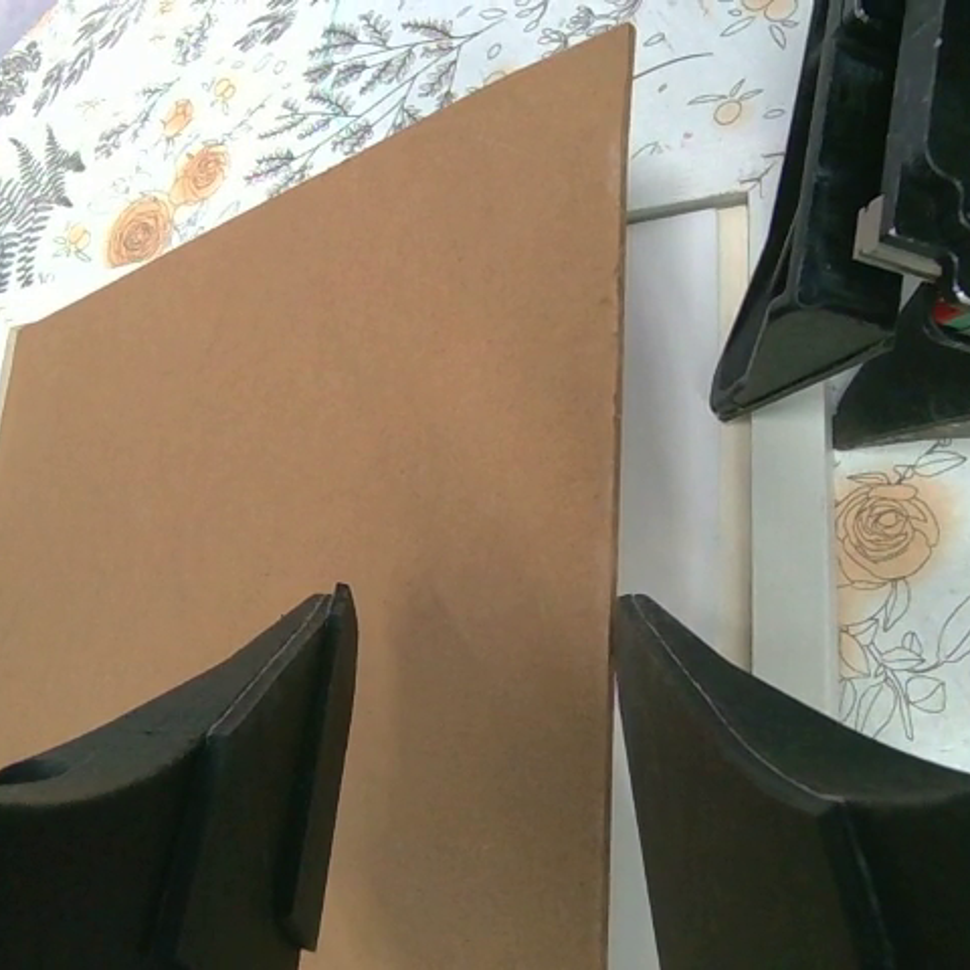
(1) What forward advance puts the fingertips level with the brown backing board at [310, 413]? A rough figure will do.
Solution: Roughly 10 cm
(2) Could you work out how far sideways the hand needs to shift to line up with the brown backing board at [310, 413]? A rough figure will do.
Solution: Left 5 cm
